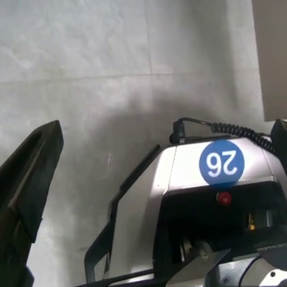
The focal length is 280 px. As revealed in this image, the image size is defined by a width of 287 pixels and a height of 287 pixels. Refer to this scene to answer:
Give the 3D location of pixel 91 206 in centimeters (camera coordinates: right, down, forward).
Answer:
(-14.4, 17.1, 76.6)

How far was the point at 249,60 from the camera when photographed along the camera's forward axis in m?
0.828

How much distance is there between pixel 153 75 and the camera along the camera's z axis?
2.575 ft

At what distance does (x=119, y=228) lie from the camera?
530 mm

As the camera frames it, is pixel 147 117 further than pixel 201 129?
Yes

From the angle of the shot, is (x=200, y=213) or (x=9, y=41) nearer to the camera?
(x=200, y=213)

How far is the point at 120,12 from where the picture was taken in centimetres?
76.9

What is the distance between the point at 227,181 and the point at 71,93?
460 millimetres

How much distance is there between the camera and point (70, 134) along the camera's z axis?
75.1cm

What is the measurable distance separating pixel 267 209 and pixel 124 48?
539mm

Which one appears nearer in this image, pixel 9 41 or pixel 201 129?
pixel 201 129

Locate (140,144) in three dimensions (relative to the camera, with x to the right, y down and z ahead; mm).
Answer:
(-10, 4, 782)

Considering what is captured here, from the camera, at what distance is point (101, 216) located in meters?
0.770

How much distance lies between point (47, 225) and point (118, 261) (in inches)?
11.95

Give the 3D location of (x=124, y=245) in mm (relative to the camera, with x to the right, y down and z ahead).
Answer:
(-36, 193, 527)

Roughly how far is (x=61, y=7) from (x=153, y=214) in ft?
1.935

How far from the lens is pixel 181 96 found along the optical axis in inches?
31.37

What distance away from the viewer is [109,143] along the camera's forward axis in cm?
76.9

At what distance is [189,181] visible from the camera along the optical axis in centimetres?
53.6

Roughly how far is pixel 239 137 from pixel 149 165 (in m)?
0.189

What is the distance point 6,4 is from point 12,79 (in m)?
0.192
